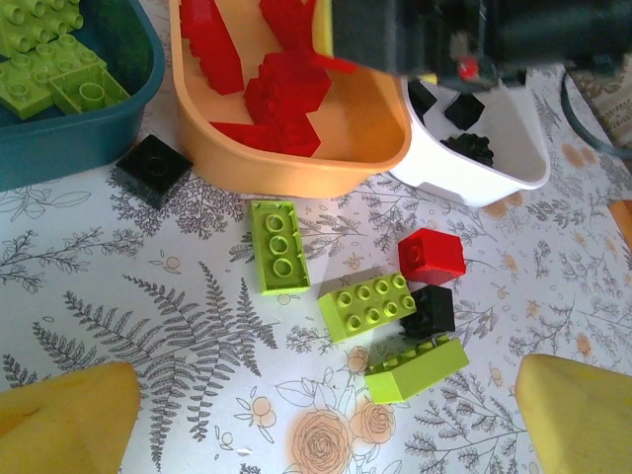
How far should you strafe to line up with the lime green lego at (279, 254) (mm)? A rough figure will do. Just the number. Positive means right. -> -28
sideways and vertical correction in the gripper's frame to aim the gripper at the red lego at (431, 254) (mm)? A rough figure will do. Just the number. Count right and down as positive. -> 80, 63
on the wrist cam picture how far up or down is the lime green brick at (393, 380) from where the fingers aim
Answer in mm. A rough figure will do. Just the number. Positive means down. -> 105
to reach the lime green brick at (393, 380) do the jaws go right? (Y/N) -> Y
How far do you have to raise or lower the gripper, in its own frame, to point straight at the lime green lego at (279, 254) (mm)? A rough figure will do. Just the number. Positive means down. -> 48
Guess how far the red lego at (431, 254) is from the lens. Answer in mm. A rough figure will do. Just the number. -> 284
